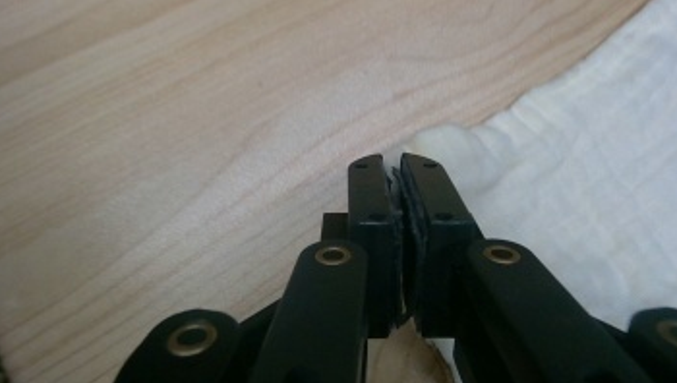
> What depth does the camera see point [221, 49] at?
around 5.5 in
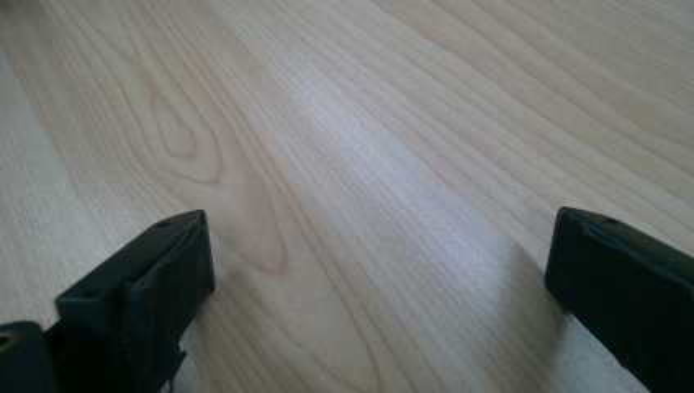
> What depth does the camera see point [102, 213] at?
around 4.2 in
